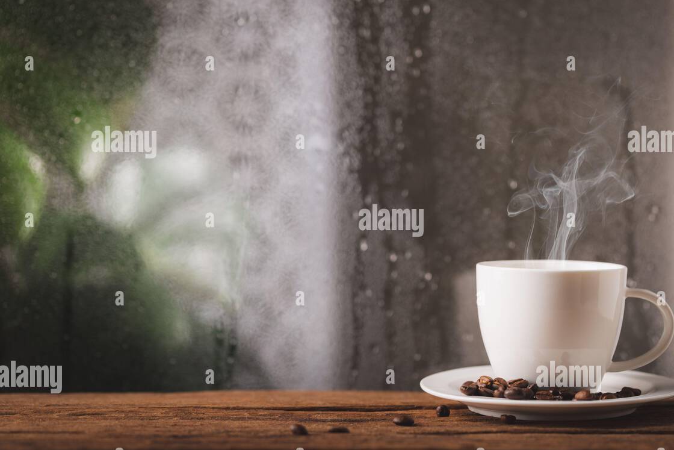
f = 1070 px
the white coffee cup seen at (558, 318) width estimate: 7 centimeters
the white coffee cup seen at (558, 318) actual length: 11 centimeters
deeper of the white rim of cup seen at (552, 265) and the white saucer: the white rim of cup
